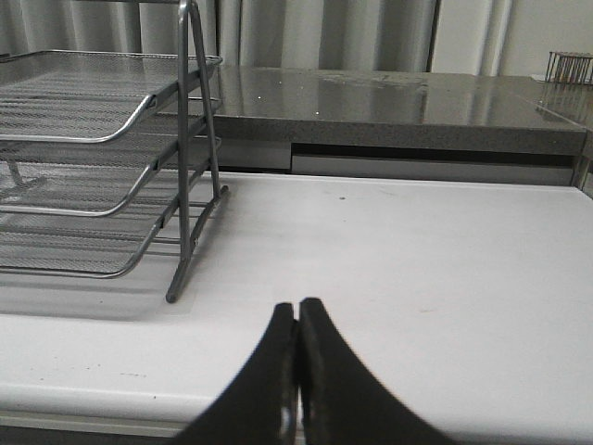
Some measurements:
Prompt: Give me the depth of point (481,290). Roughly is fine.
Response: 471 mm

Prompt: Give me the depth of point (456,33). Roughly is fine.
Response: 1180 mm

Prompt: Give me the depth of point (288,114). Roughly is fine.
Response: 743 mm

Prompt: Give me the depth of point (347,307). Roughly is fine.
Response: 437 mm

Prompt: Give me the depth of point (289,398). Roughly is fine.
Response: 72 mm

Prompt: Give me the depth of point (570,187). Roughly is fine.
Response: 742 mm

